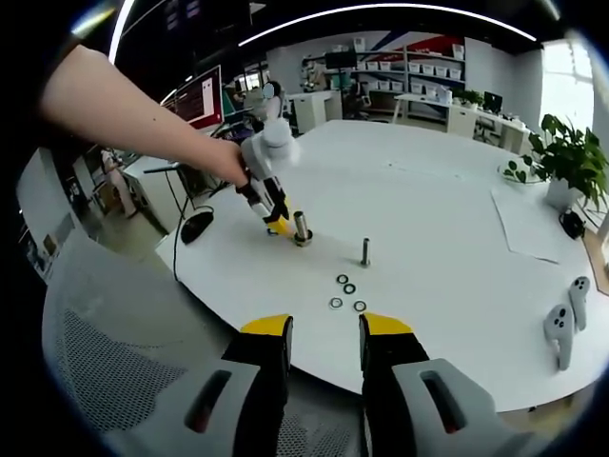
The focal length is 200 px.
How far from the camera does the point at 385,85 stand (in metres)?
3.962

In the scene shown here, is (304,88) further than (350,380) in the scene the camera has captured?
Yes

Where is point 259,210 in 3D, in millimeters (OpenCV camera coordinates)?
(-93, -26, 308)

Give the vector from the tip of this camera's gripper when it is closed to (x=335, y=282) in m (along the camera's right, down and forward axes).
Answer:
(0.015, 0.031, 0.183)

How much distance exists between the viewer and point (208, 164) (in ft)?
0.790

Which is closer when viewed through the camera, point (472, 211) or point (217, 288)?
point (217, 288)

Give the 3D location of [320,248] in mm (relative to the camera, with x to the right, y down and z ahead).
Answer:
(3, 38, 370)

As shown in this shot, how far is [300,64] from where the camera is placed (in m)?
3.931

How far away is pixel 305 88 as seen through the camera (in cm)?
418.3

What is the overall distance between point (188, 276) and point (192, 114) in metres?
0.673

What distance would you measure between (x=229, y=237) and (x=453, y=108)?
2.955 m

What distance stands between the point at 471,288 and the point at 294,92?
220.52 inches

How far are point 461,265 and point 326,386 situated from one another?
0.963 feet

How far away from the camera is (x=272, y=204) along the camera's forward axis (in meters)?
0.326

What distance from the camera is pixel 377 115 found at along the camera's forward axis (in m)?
4.234

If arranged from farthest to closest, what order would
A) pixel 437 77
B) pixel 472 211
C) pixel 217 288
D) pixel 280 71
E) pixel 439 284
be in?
pixel 280 71 → pixel 437 77 → pixel 472 211 → pixel 217 288 → pixel 439 284

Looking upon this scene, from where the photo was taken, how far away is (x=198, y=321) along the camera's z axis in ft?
0.931

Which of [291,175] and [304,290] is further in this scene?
[291,175]

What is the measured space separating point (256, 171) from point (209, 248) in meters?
0.248

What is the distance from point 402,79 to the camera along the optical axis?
3636 millimetres

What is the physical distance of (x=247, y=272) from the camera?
13.65 inches

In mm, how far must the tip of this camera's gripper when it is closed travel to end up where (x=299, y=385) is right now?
167

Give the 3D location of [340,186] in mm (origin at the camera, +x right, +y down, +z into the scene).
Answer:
(57, -110, 523)

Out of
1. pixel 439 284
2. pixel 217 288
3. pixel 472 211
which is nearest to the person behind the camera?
pixel 439 284

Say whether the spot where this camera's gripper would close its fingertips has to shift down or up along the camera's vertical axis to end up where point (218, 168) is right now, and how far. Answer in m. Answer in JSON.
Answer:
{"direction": "up", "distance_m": 0.138}

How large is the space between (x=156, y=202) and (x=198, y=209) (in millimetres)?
1563

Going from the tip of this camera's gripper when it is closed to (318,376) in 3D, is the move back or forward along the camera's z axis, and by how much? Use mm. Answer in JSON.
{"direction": "forward", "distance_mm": 76}
